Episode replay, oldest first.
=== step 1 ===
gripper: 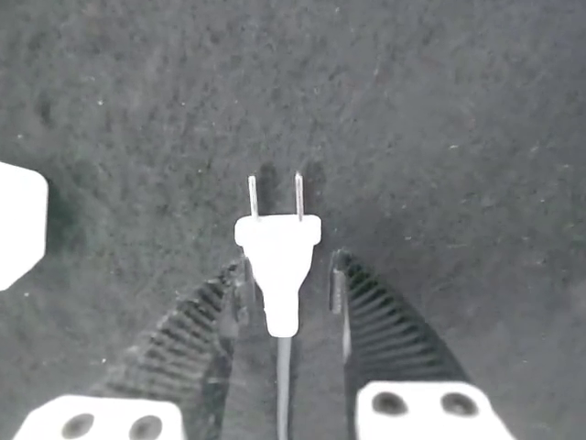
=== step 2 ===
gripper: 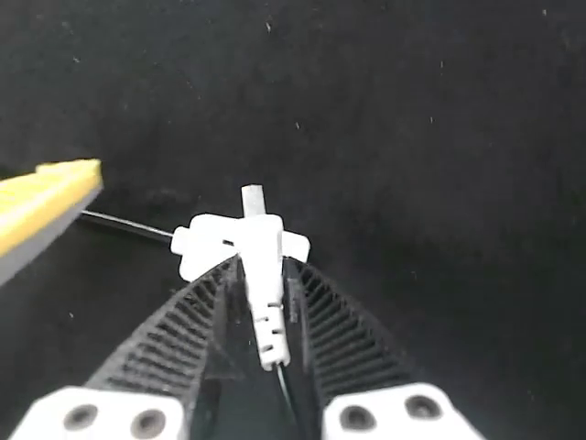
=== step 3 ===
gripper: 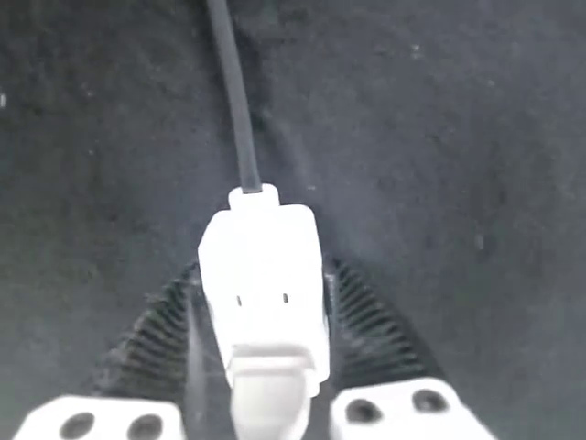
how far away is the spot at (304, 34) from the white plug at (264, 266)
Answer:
5.6 cm
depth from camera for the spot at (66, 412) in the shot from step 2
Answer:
7.4 cm
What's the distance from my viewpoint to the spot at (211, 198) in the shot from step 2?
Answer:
18.4 cm
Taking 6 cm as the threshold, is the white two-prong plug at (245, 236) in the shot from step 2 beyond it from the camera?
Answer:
yes
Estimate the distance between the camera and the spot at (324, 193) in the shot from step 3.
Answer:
11.6 cm
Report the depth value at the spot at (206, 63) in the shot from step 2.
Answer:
18.5 cm
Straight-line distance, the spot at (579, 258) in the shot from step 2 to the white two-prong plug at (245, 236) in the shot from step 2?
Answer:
15.0 cm
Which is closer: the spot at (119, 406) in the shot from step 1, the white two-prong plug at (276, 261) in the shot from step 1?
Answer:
the spot at (119, 406) in the shot from step 1
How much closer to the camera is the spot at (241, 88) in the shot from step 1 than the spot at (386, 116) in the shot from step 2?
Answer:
7.2 cm
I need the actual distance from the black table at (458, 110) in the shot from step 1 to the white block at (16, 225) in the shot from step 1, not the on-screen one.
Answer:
12.6 cm
